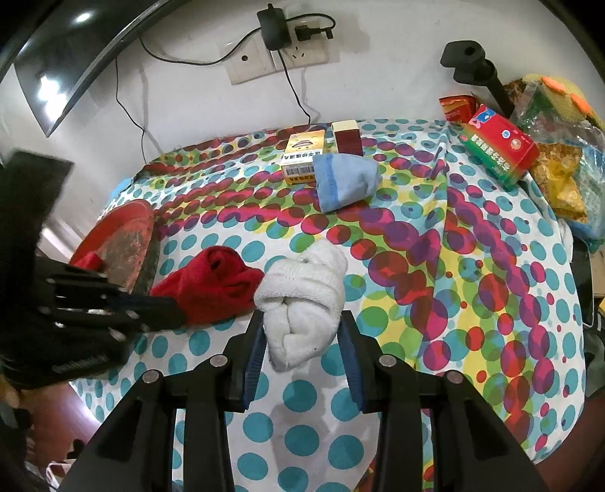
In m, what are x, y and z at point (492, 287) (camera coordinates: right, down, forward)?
(0.160, 0.025, 0.146)

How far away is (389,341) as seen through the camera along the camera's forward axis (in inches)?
5.70

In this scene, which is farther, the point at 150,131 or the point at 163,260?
the point at 150,131

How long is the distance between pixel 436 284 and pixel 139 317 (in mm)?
217

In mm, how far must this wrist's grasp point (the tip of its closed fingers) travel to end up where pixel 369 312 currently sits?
63

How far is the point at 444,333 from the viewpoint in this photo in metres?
0.141

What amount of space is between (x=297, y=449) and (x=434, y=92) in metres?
0.496

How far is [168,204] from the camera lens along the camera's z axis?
34.4cm

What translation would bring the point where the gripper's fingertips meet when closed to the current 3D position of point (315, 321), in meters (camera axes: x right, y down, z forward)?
(0.005, -0.008, -0.028)

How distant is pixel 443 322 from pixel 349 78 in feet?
1.215

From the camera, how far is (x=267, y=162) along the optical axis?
12.92 inches

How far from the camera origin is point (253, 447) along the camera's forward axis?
125 millimetres

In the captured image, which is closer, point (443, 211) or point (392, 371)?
point (392, 371)

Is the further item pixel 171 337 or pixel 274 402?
pixel 171 337

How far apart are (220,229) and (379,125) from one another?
0.975 ft

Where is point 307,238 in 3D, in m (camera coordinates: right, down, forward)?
(0.005, -0.018, 0.224)

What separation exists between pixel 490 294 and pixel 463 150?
22.7 cm

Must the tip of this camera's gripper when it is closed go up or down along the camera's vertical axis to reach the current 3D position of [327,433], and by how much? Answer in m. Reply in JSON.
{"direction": "down", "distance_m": 0.082}

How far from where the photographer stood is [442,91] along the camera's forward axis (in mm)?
268

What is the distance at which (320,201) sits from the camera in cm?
22.9

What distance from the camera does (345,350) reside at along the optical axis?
0.098 m

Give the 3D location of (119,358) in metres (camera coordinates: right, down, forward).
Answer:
(-0.092, 0.051, 0.082)

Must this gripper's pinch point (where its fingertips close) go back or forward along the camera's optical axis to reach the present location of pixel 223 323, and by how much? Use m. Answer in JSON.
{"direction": "forward", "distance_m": 0.063}

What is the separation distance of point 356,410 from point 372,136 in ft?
1.135

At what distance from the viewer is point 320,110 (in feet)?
1.148

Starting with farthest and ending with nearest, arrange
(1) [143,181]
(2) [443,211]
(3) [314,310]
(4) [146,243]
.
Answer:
(1) [143,181] → (4) [146,243] → (2) [443,211] → (3) [314,310]

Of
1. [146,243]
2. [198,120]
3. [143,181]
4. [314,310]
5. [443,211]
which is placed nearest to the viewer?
[314,310]
